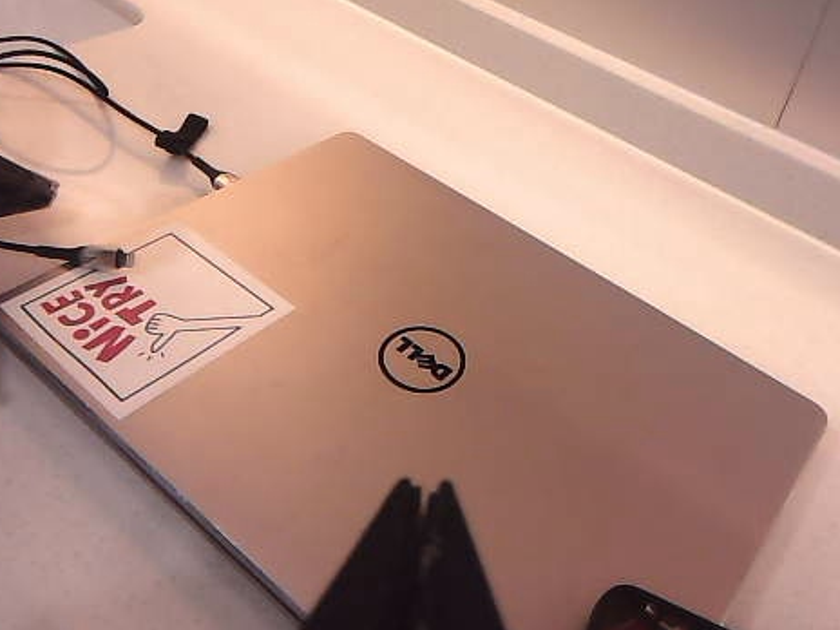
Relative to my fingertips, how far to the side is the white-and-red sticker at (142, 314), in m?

0.160 m to the left.

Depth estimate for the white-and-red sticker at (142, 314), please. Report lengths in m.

0.374 m.

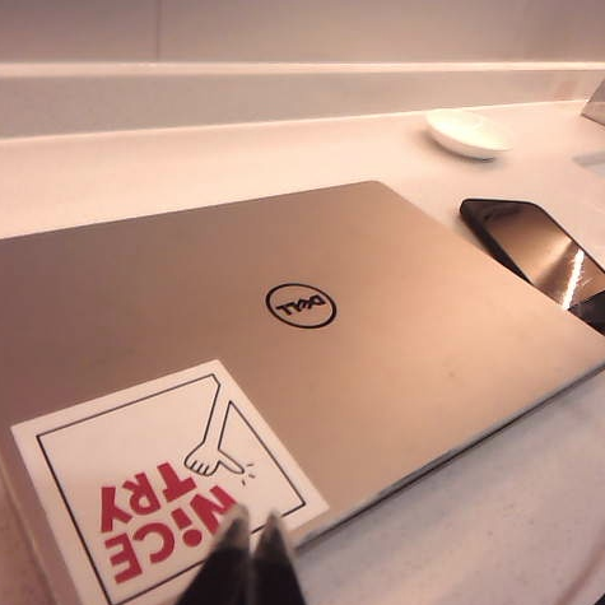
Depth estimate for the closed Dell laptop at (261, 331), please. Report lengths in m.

0.297 m.

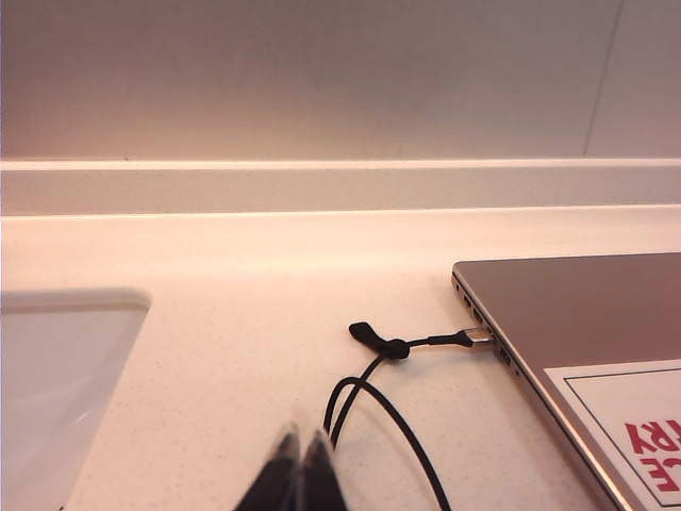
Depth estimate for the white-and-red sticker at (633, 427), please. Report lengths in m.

0.227 m.

